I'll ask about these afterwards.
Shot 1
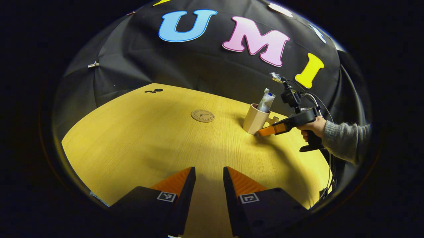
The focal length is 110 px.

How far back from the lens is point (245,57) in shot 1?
From the lens, point (245,57) in shot 1 is about 17.6 inches away.

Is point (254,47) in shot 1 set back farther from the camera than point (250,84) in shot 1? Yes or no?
No

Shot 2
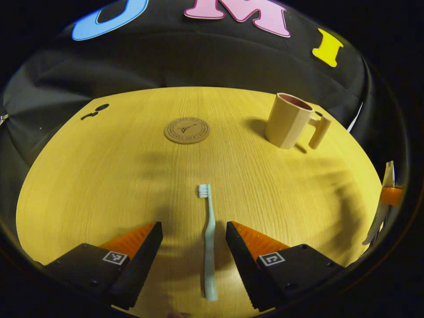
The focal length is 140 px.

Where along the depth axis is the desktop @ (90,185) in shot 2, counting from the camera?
The depth of the desktop @ (90,185) in shot 2 is 6.6 inches.

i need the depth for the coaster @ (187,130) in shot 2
The coaster @ (187,130) in shot 2 appears at a camera distance of 11.0 inches.

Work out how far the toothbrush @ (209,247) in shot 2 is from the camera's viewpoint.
The camera's distance to the toothbrush @ (209,247) in shot 2 comes out to 5.3 inches.

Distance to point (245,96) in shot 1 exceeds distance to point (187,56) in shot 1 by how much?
The additional distance from the camera to point (245,96) in shot 1, beyond point (187,56) in shot 1, is 5.8 inches.

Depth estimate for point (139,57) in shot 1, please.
The distance from the camera to point (139,57) in shot 1 is 17.1 inches.

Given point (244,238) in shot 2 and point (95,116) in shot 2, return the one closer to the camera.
Comparing point (244,238) in shot 2 with point (95,116) in shot 2, the nearer to the camera is point (244,238) in shot 2.

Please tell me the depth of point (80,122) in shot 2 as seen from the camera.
Seen from the camera, point (80,122) in shot 2 lies at a depth of 11.1 inches.

